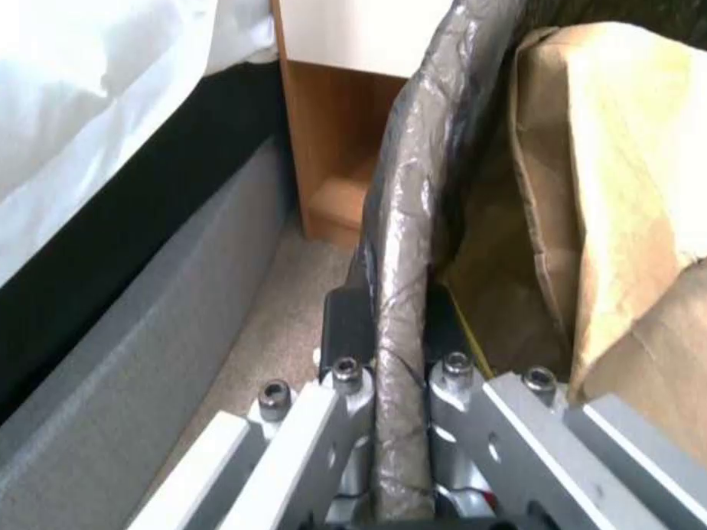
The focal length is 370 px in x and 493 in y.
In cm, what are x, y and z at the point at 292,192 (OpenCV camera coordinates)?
(-12.3, -10.9, 74.3)

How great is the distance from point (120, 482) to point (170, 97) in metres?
0.34

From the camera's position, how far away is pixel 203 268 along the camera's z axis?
0.51m

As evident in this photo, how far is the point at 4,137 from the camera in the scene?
0.872 feet

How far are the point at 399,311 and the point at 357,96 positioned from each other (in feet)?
2.36

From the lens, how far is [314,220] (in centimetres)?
71.5

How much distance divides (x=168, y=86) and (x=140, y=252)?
0.533 ft

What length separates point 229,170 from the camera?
1.779 ft

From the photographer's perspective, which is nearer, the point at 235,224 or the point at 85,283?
the point at 85,283

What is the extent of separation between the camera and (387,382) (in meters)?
0.09

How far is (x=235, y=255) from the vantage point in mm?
576

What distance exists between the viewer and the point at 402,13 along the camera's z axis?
448 millimetres

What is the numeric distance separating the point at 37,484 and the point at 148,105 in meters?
0.29

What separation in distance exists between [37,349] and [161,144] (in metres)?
0.20

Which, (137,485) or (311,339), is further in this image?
(311,339)

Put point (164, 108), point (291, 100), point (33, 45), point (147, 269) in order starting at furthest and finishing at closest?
point (291, 100) → point (147, 269) → point (164, 108) → point (33, 45)

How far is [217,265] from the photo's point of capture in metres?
0.54

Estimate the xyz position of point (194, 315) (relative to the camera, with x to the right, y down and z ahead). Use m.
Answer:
(-0.217, 0.051, 0.503)

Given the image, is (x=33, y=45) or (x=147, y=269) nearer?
(x=33, y=45)

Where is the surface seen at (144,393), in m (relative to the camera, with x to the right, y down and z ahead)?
(-0.253, 0.117, 0.445)

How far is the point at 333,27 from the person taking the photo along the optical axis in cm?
49.6

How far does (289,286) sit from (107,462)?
335 millimetres

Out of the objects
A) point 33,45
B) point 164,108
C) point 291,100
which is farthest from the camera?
point 291,100
